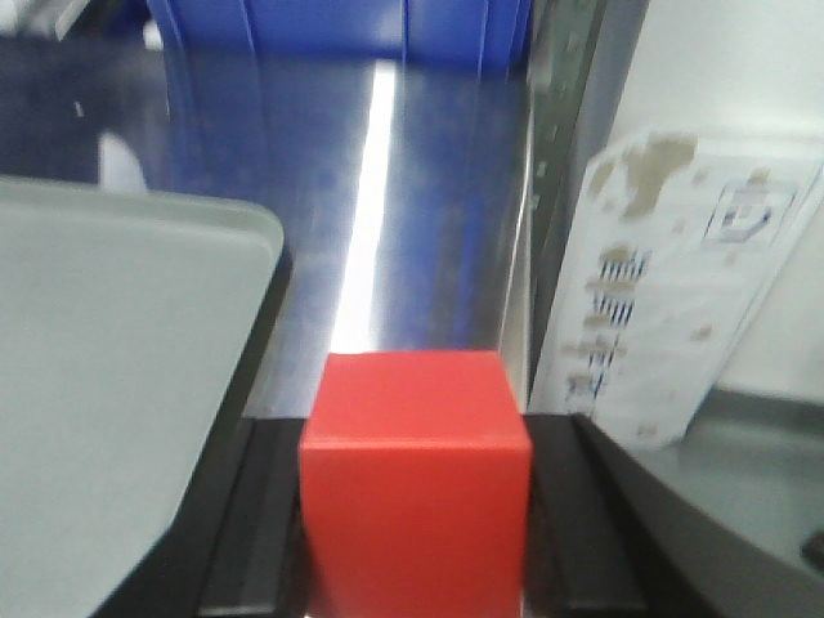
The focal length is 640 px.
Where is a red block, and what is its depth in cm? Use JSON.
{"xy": [416, 449], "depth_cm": 8.6}
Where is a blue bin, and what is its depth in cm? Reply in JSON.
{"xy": [479, 35], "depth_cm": 51.9}
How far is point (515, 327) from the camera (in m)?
0.350
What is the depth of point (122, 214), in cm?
39.2
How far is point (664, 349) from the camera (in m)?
1.009
